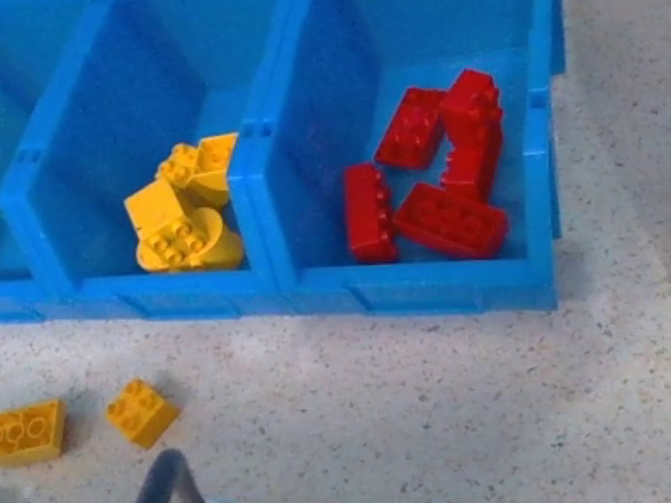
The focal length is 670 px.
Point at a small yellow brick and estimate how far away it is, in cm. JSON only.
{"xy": [141, 413], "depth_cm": 40.7}
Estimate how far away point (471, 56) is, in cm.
47.9
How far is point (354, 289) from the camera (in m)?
0.367
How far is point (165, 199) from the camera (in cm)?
41.1
